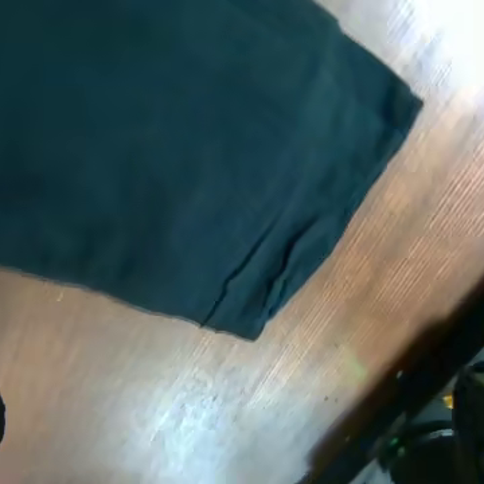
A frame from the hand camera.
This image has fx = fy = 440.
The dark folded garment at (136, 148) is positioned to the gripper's left.
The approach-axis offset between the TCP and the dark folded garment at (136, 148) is 0.113 metres.
